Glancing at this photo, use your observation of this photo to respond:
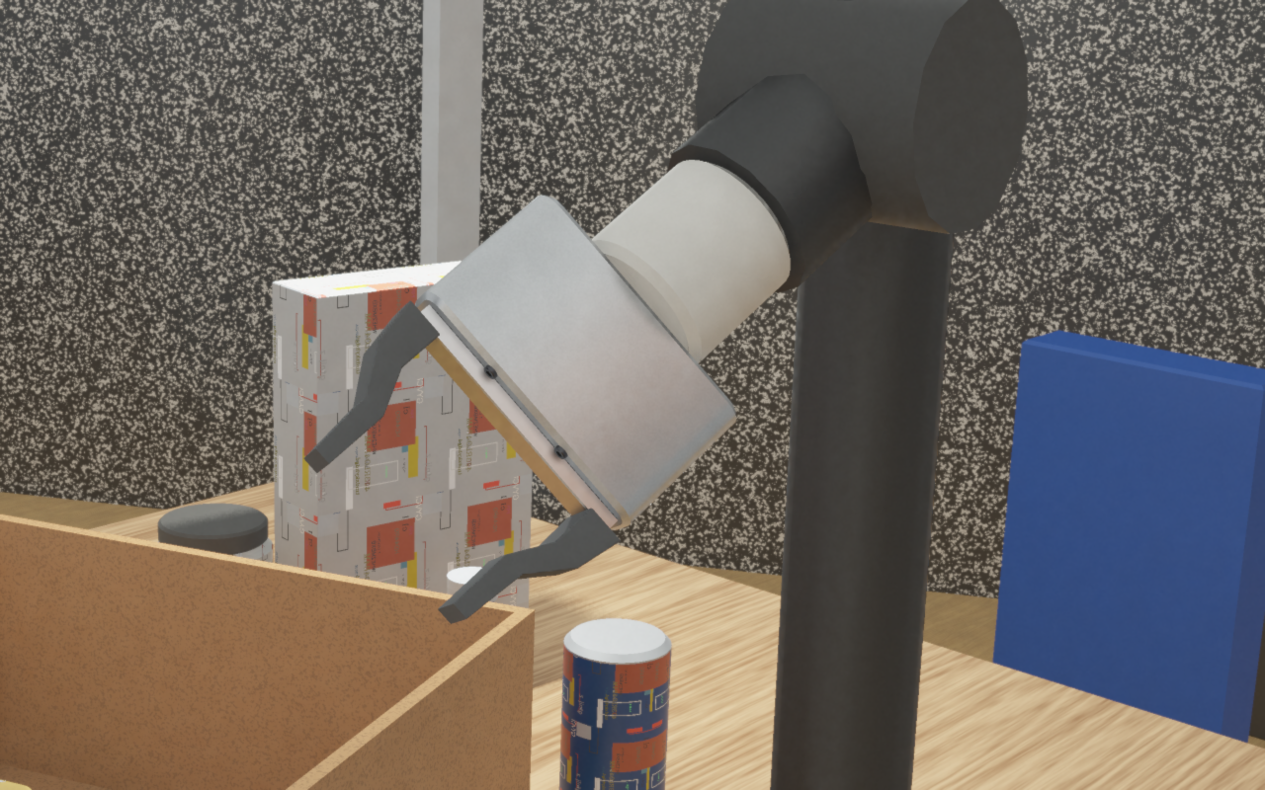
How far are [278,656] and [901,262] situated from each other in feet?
1.734

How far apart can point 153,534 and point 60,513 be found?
281.5cm

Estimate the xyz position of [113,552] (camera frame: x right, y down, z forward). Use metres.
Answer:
(-0.315, 0.096, 1.172)

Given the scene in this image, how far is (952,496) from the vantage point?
13.213ft

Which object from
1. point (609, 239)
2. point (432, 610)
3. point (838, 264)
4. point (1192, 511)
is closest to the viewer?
point (609, 239)

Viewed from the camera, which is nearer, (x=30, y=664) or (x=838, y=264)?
(x=838, y=264)

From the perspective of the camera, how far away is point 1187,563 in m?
1.969

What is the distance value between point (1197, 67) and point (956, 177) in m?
3.260

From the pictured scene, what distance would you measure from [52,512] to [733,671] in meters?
3.240

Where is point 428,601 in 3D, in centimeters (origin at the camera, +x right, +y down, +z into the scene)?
(-11.6, 11.8, 109.8)

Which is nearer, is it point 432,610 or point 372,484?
point 432,610

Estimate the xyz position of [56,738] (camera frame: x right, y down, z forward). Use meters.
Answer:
(-0.364, 0.217, 1.221)

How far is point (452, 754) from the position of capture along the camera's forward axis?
3.287 ft

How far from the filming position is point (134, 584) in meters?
1.171

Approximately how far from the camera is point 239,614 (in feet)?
3.766

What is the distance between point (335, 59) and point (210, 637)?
10.053ft

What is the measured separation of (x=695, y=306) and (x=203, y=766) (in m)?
0.677

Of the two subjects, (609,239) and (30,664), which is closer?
(609,239)

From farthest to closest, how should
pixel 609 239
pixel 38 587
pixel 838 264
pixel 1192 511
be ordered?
pixel 1192 511 > pixel 38 587 > pixel 838 264 > pixel 609 239

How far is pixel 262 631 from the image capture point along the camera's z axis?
1.145 m

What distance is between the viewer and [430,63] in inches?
155.03

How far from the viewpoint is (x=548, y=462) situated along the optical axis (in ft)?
2.021

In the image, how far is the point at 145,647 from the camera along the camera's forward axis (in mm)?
1179
